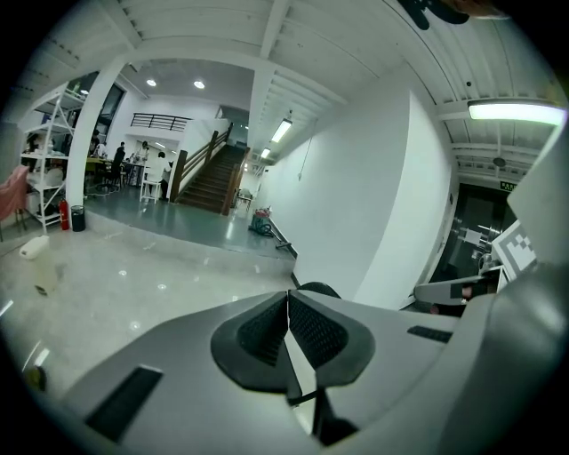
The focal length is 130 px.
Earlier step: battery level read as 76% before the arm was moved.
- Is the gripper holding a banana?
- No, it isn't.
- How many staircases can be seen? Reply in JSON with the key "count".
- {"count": 1}
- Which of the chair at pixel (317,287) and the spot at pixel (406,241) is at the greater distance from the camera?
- The spot at pixel (406,241).
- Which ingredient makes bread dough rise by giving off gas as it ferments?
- Yeast.
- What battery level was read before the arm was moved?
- The battery level was 76%.
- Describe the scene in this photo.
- A wide-angle view looks over a gripper with dark ridged fingertips into a bright indoor space with white walls and a shiny floor. Farther back, a few people are near tables on a green floor, beside a staircase with railings. Ceiling lights are on, and a white shelving unit stands at the left.
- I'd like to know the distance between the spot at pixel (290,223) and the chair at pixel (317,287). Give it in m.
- About 1.93m.
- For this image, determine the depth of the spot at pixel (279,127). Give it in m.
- About 2.45m.
